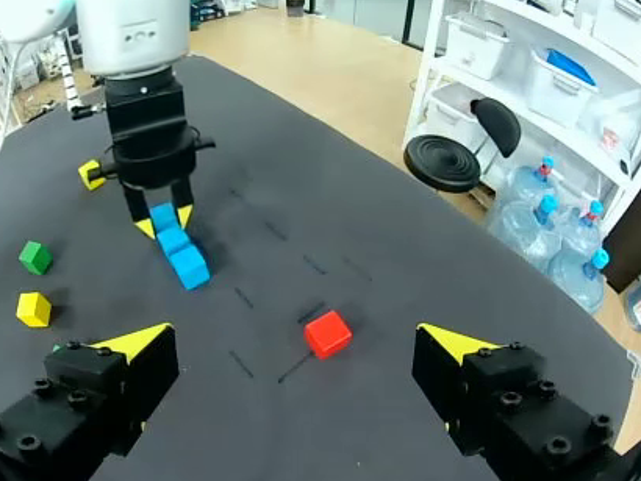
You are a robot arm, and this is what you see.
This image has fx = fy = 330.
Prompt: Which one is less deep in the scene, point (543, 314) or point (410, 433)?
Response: Point (410, 433)

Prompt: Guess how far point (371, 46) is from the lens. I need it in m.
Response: 2.853m

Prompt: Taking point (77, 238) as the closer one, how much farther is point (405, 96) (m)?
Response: 1.826m

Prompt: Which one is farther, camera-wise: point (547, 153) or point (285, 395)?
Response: Point (547, 153)

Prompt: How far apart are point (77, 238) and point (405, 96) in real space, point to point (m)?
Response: 2.310m

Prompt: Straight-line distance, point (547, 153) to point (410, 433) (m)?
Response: 1.574m

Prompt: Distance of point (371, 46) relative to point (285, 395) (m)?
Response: 3.349m

